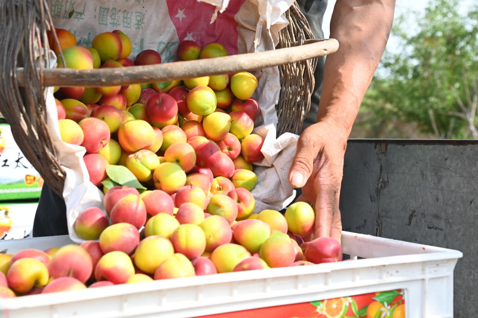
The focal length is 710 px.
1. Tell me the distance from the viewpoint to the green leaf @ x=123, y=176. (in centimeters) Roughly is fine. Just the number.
110
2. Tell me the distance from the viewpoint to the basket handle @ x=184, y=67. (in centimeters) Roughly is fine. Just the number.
93
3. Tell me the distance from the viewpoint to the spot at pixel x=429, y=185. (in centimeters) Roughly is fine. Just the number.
132
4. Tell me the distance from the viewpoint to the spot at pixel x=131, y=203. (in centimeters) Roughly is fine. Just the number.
103
